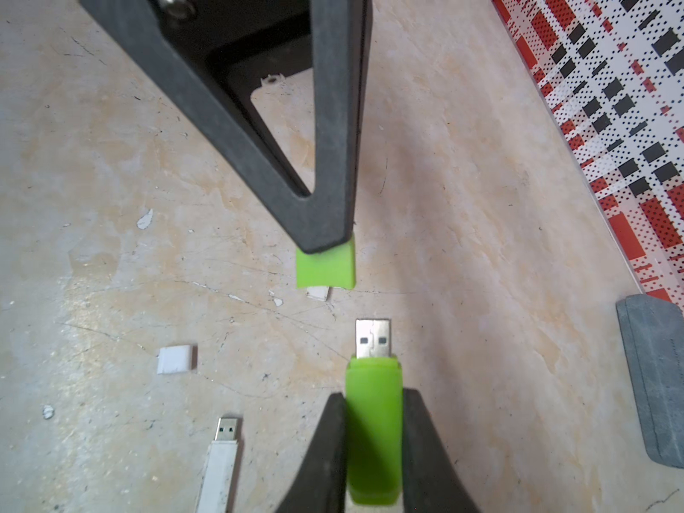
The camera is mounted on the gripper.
Q: What distance is pixel x=110, y=436 from the camera at?
A: roughly 19.5 centimeters
Q: Let me know how far beyond pixel x=87, y=391 pixel x=452, y=416 sits along the viewing direction.
A: roughly 4.1 centimeters
Q: Quick one: depth of pixel x=222, y=414?
A: roughly 21.0 centimeters
Q: distance from pixel x=277, y=323 to pixel x=110, y=436?
A: roughly 11.5 centimeters
Q: Tell me which of pixel x=256, y=41 and pixel x=277, y=323 is more distant from the lens.
A: pixel x=277, y=323
Q: What's the camera's distance to pixel x=680, y=256?
A: roughly 34.6 centimeters
Q: Between pixel x=680, y=256 and pixel x=87, y=391, how far is it?
A: roughly 64.6 centimeters
